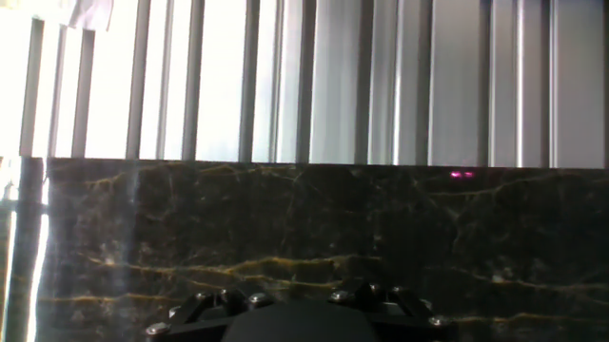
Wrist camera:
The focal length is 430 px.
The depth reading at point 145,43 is three hundred eight millimetres.
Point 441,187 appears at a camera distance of two hundred eighty-three millimetres.
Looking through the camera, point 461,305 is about two hundred seventy-five millimetres away.
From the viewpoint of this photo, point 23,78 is three hundred thirteen millimetres away.
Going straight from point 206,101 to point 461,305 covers two hundred seventeen millimetres.
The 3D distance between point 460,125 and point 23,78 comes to three hundred eleven millimetres.
